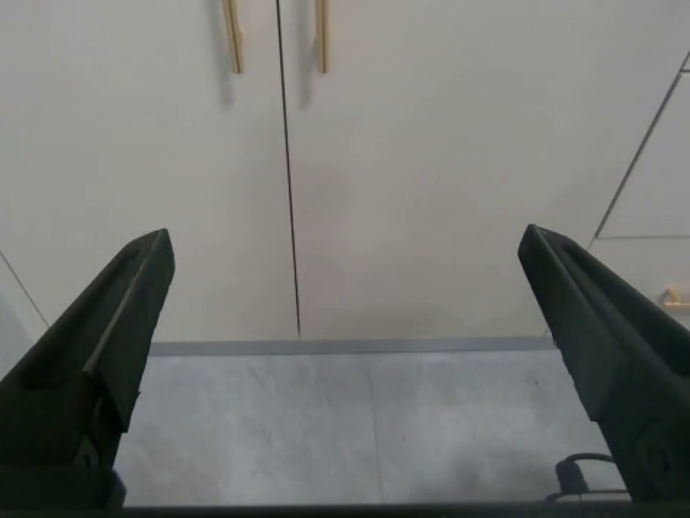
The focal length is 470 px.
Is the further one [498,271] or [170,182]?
[498,271]

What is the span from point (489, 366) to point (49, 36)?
0.811m

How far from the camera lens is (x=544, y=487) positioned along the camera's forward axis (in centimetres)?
71.9

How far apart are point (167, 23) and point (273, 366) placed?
1.952 feet

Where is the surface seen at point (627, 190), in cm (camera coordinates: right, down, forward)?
(34.2, -8.3, 59.0)

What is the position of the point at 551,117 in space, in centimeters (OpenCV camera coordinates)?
(21.9, -15.1, 51.5)

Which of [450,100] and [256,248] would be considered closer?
[450,100]

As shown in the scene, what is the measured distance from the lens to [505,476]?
2.387ft

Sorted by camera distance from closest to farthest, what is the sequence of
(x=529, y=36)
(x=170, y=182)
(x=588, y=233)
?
(x=529, y=36)
(x=170, y=182)
(x=588, y=233)

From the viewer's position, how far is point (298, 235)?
1.992 ft

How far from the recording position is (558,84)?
49.1 centimetres

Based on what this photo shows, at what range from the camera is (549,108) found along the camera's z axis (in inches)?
20.01

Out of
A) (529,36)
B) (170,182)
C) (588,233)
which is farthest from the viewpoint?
(588,233)

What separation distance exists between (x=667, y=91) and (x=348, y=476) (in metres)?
0.644

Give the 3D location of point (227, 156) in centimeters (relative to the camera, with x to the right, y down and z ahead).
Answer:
(-13.3, -11.6, 52.1)

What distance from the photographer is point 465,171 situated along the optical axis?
0.556m

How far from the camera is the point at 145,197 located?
552 millimetres

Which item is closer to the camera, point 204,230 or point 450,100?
point 450,100

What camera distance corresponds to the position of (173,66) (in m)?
0.449

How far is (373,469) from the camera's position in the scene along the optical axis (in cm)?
72.7

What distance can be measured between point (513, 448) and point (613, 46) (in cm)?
58.8

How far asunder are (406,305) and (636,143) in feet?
1.161

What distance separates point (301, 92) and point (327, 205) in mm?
145
